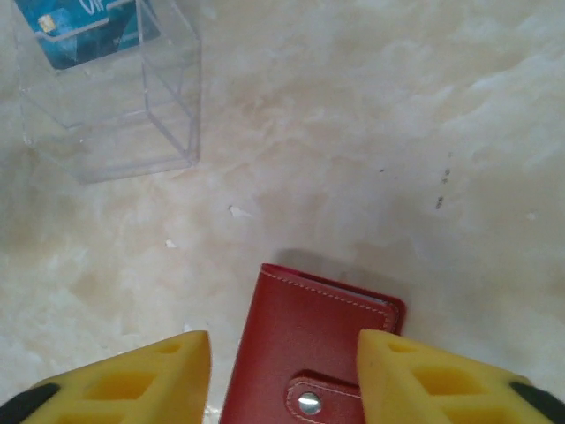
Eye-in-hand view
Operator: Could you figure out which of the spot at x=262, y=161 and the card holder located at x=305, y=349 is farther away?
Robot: the spot at x=262, y=161
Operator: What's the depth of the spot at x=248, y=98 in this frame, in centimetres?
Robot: 22 cm
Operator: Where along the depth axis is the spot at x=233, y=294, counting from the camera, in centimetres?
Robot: 21 cm
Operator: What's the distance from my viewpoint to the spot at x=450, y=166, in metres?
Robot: 0.17 m
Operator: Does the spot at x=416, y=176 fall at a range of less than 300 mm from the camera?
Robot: yes
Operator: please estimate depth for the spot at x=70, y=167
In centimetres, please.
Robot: 27 cm
